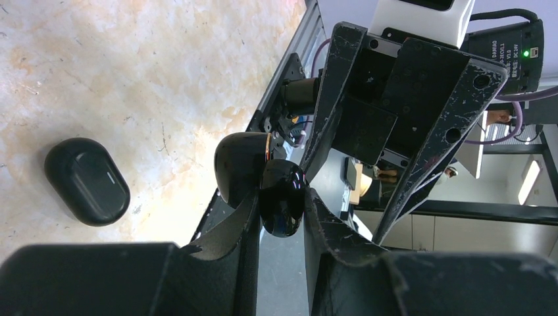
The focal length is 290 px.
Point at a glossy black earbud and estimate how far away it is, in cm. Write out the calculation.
Location: (283, 179)
Edges: (277, 235), (286, 160)
Size in pixels = √((286 − 277)² + (235 − 160)²) = 76 px
Physical size ≈ 3.7 cm
Distance = focal length × physical size / size in pixels = 290 × 3.7 / 76 = 14.1 cm
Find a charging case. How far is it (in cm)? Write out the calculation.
Location: (86, 179)
Edges: (60, 143), (118, 219)
Size in pixels = √((118 − 60)² + (219 − 143)²) = 96 px
Physical size ≈ 6.4 cm
Distance = focal length × physical size / size in pixels = 290 × 6.4 / 96 = 19.3 cm
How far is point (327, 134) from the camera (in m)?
0.20
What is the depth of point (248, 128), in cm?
41.2
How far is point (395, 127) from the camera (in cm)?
20.9
